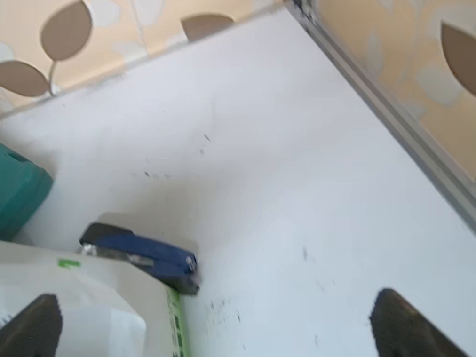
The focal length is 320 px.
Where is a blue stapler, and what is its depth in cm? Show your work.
Location: (105, 240)
Edges: (85, 231), (193, 276)
Size in pixels = sqrt((193 - 85)^2 + (276 - 231)^2) = 117 px
True size ≈ 14.4 cm
Depth = focal length * true size / size in pixels = 320 * 14.4 / 117 = 39.4 cm
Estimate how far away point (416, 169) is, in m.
0.390
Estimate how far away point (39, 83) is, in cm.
56.4
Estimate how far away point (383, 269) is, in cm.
33.4
